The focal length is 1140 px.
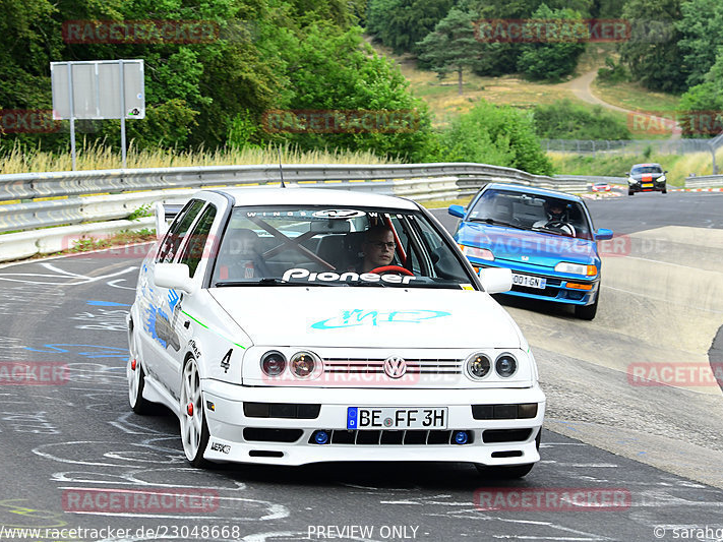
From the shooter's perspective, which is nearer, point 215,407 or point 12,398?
point 215,407

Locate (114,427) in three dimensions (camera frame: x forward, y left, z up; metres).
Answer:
(6.81, 1.47, -0.93)

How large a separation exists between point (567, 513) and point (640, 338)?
8881 mm

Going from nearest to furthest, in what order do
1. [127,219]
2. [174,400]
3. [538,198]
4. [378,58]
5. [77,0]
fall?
[174,400]
[538,198]
[127,219]
[77,0]
[378,58]

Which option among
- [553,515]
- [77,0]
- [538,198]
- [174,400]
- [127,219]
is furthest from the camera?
[77,0]

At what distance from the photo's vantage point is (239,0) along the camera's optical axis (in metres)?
44.8

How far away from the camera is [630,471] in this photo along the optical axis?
6.51m

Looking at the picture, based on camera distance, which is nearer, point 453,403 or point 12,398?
point 453,403

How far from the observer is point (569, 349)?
41.0 feet

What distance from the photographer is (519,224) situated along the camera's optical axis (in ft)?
49.7

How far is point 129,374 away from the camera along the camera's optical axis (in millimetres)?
7662

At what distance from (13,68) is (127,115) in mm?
11680

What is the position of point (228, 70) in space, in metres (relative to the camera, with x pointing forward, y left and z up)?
(40.41, 4.71, 7.08)

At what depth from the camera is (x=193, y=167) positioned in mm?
22692

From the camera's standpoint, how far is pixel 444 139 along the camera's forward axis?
5528cm

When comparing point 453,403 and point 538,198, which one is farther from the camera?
point 538,198

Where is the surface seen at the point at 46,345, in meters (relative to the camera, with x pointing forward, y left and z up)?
(9.55, 2.63, -0.62)

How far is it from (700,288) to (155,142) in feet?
72.0

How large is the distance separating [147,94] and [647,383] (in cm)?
2875

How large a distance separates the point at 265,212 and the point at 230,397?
1.62 m

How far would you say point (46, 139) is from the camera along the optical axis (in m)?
33.7

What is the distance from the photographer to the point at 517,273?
14.3 meters

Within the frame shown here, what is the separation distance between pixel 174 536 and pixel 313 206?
2.70 m
